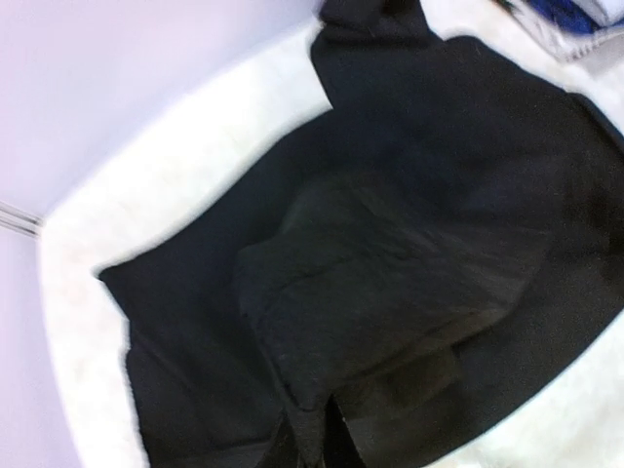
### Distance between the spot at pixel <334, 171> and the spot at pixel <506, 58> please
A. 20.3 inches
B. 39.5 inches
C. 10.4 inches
C. 10.4 inches

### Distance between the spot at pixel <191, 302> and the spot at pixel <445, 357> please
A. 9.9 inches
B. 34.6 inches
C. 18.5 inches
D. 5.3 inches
A. 9.9 inches

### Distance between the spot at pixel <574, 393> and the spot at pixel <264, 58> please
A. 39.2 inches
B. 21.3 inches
B. 21.3 inches

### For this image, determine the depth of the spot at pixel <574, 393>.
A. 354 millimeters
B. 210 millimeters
B. 210 millimeters

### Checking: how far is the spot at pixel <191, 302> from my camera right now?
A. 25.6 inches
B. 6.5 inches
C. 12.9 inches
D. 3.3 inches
C. 12.9 inches

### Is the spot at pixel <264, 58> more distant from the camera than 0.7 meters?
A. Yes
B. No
B. No

